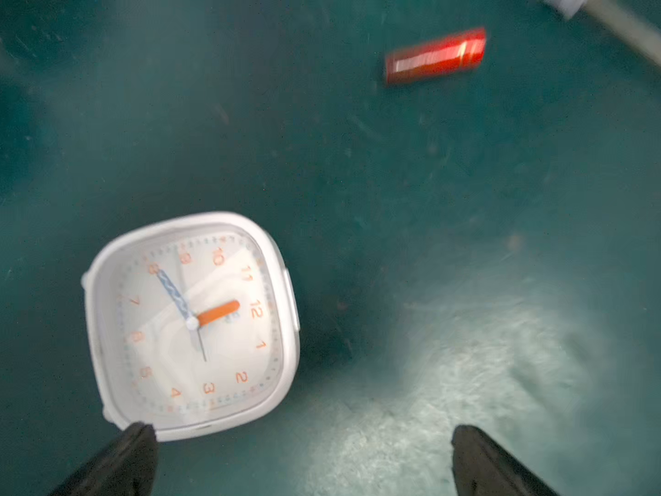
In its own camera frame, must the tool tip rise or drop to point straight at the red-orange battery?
Go up.
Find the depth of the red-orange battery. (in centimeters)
Its depth is about 15.4 cm.
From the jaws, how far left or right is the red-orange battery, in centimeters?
7.0 cm to the right, approximately.
